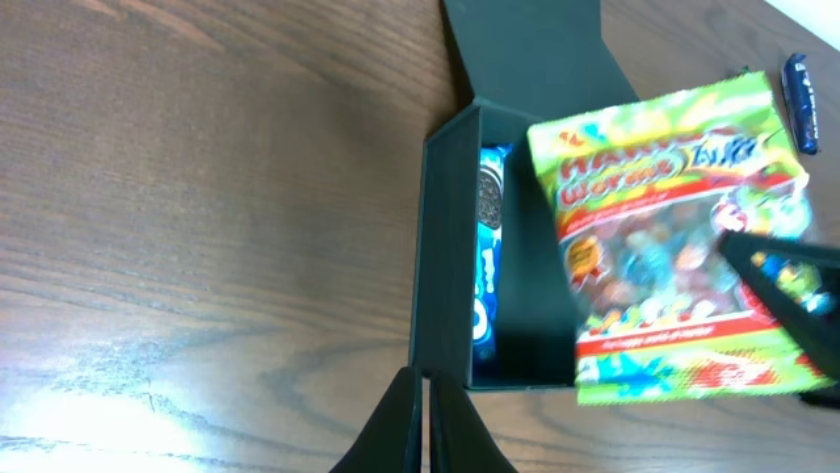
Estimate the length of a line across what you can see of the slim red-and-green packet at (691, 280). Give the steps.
Physical size ≈ 16.7 cm
Edges: (656, 98), (714, 395)
Apparent size = √((714 - 656)² + (395 - 98)²) = 303 px
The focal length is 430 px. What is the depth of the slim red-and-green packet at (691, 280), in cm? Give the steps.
Depth = focal length · physical size / apparent size = 430 · 16.7 / 303 = 23.7 cm
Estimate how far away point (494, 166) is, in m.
0.321
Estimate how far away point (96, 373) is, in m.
0.240
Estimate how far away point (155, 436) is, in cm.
24.8
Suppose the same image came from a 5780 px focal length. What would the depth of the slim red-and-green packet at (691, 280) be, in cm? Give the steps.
Depth = focal length · physical size / apparent size = 5780 · 16.7 / 303 = 318.6 cm
